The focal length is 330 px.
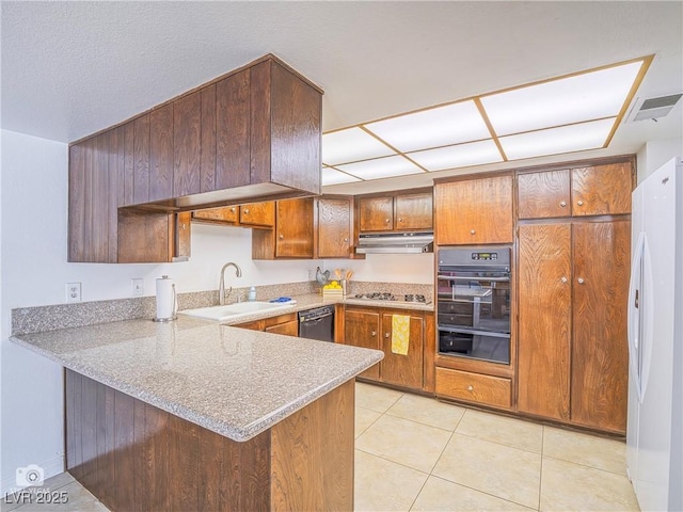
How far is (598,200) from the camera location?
259 cm

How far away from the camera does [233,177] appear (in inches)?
55.1

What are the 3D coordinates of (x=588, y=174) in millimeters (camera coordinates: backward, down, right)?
(-2631, -643, 1946)

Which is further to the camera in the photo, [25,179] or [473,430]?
[473,430]

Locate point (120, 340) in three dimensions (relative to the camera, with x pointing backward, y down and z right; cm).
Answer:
(-180, 46, -119)

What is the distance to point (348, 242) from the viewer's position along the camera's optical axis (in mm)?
4008

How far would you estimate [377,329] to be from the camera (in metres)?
3.54

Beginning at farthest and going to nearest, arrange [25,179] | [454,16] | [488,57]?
[25,179] → [488,57] → [454,16]

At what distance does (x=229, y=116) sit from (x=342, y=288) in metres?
2.76

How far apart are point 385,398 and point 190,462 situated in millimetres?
2295

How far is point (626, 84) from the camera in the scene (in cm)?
152

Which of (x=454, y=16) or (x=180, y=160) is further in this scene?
(x=180, y=160)

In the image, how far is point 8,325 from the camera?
194 cm

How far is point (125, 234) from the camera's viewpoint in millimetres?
2049

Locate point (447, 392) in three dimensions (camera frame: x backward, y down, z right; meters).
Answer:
(-3.14, 1.28, 1.00)

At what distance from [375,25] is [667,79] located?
1354 mm

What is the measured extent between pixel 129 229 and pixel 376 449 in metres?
2.25

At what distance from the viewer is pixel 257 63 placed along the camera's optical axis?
131cm

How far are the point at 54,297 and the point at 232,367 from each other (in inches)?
60.3

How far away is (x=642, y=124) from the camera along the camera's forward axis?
196 cm

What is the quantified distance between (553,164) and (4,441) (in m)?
4.19

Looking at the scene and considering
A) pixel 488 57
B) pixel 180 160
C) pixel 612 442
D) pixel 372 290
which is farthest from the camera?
pixel 372 290

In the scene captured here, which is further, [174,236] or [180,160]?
[174,236]
